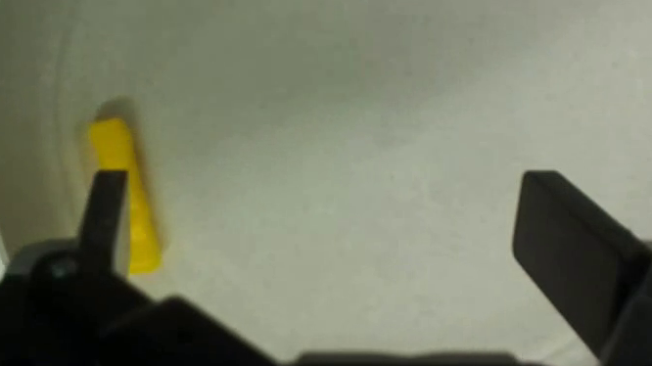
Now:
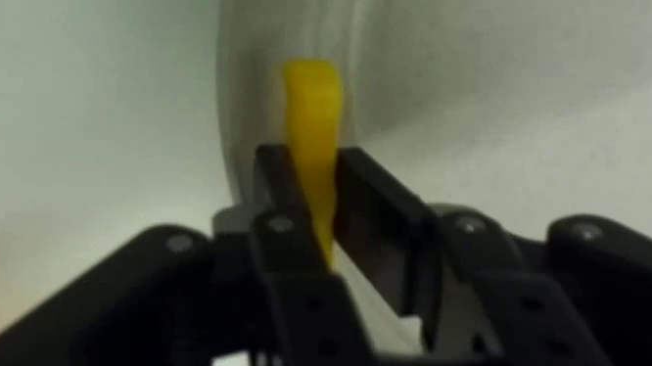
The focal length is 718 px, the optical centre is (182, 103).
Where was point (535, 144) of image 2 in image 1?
[205, 211]
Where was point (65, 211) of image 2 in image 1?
out of view
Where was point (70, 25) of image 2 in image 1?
out of view
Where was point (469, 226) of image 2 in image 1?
on the gripper
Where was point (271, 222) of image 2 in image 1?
on the gripper
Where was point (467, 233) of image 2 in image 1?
on the gripper
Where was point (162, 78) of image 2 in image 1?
out of view
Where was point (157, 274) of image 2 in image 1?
on the gripper
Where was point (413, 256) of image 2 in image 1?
on the gripper
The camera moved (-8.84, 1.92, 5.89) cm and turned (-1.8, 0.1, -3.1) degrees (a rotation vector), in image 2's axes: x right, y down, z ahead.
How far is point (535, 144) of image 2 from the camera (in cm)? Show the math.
Match in image 1: (205, 211)
Lens distortion: small
Corrected for the turn = (205, 211) rotated by (1.8, -0.1, 3.1) degrees = (198, 189)
Shift in x = 198 - 535 = -337 px
Pixels from centre = 198 - 182 = 16 px
Depth = (focal length * move right - pixels from centre * move ahead) / shift = (718 * (-8.84) - 16 * 5.89) / (-337) = (-6347.12 - 94.24) / (-337) = -6441.36 / (-337) = 19.1 cm
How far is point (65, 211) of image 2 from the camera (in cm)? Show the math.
Match in image 1: out of view, so can't triangulate
Depth by eye ~ 21.8 cm
